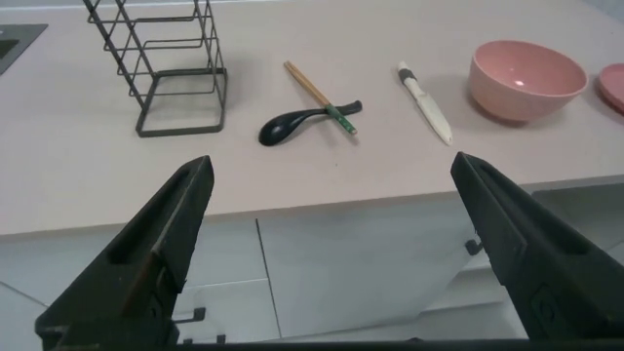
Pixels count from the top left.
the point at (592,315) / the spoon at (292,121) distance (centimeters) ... 38.2
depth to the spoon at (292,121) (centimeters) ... 42.2
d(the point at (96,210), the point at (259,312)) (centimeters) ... 46.8
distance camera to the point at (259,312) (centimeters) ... 71.9
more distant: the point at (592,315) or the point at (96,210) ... point at (96,210)
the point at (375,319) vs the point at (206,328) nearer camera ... point at (206,328)
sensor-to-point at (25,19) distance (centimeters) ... 65.7
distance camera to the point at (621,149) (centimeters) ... 46.2
